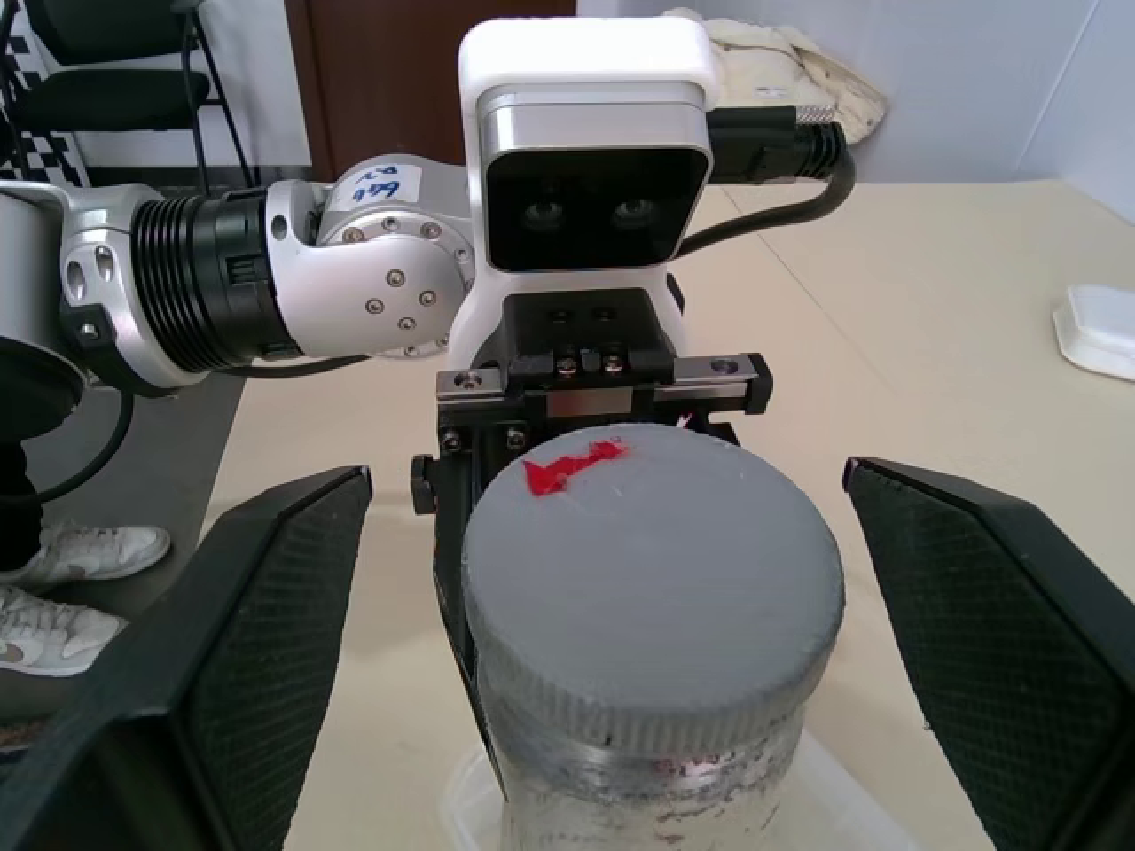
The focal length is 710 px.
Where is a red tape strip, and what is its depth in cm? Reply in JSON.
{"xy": [545, 479], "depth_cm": 9.9}
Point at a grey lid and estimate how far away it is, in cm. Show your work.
Pixel: (657, 603)
Edge pixels: (465, 589), (843, 589)
Size in pixels = 843 - 465 = 378 px
Physical size ≈ 4.8 cm
Distance = focal length × physical size / size in pixels = 710 × 4.8 / 378 = 9.0 cm
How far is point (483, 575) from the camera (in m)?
0.087
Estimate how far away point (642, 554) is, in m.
0.089
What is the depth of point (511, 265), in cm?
15.5
